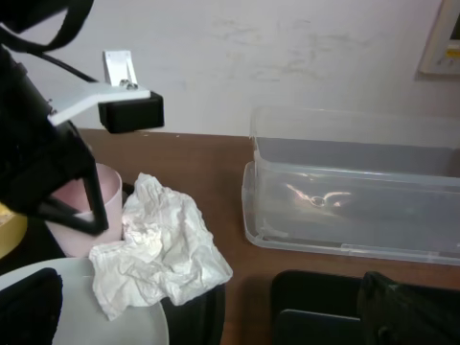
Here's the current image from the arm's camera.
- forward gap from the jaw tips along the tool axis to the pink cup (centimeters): 16
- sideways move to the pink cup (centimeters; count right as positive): -12
